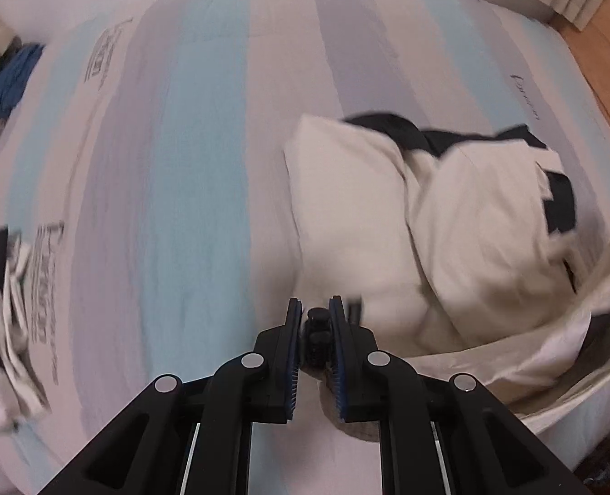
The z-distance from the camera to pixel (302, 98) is 0.434 meters.
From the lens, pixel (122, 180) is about 0.395 meters away.
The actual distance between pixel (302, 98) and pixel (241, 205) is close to 0.224 meters.
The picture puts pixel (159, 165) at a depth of 0.403 meters.
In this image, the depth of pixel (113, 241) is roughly 0.366 meters.
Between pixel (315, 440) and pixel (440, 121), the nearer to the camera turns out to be pixel (315, 440).
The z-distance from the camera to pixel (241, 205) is 0.366 meters.
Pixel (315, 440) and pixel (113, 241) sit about 0.400 meters from each other.
